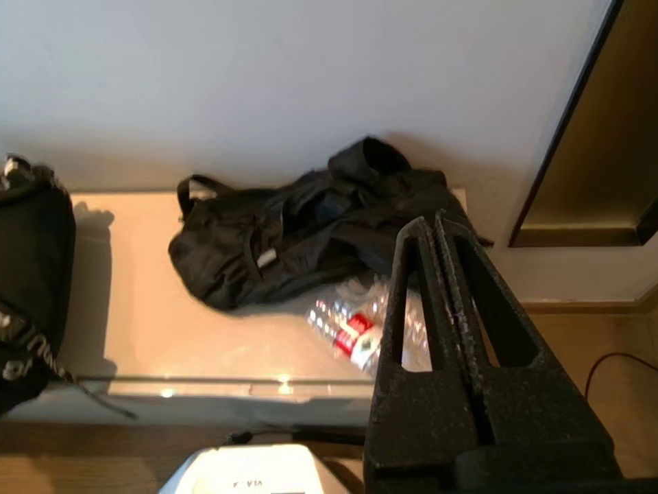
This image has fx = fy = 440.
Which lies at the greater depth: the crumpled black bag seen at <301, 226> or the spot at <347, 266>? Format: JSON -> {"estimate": "crumpled black bag seen at <301, 226>"}
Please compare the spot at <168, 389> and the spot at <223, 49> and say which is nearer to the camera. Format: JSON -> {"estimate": "spot at <223, 49>"}
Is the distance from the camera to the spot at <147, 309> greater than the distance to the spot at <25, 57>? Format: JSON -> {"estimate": true}
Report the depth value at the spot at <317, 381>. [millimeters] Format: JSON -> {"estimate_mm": 663}
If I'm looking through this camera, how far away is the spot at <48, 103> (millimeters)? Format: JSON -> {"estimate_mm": 686}
